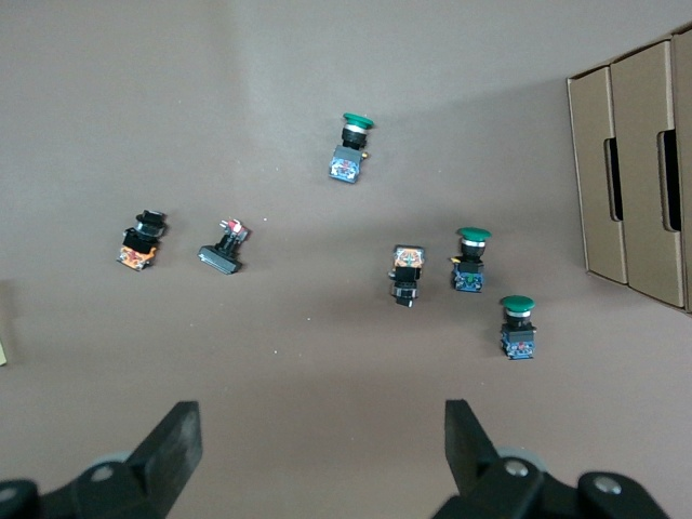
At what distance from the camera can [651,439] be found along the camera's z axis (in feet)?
1.92

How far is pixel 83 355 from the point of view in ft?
1.94

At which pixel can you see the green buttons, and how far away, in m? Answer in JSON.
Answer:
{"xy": [473, 261], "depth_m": 0.521}

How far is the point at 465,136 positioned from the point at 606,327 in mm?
316

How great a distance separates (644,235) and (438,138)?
0.24 m

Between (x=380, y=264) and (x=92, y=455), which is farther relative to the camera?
(x=92, y=455)

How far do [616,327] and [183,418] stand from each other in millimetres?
589

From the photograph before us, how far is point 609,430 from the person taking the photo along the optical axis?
58.5cm

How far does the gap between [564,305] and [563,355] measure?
0.232 ft

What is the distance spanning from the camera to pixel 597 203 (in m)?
0.48

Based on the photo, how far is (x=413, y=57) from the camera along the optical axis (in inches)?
19.59

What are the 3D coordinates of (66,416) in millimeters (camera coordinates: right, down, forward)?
(-416, 230, 610)

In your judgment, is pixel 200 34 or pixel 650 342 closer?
pixel 200 34

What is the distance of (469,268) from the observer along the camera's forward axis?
1.708 feet

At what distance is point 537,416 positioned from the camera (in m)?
0.58

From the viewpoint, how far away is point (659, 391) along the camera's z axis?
571mm

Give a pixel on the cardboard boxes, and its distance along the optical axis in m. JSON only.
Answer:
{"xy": [637, 163], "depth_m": 0.402}

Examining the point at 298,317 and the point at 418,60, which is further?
the point at 298,317

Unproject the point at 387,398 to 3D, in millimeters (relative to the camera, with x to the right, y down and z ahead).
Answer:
(54, 193, 586)
